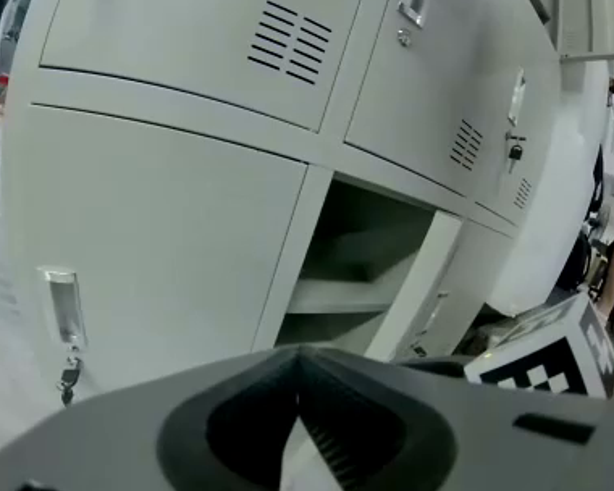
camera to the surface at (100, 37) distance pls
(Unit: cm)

About 11 cm from the camera.

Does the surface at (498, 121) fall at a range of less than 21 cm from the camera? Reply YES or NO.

NO

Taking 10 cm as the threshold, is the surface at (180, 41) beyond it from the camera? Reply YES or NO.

YES

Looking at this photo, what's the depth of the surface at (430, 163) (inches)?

12 in.

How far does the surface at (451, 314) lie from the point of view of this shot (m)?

About 0.51 m from the camera.

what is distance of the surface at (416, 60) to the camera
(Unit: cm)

About 22 cm from the camera.

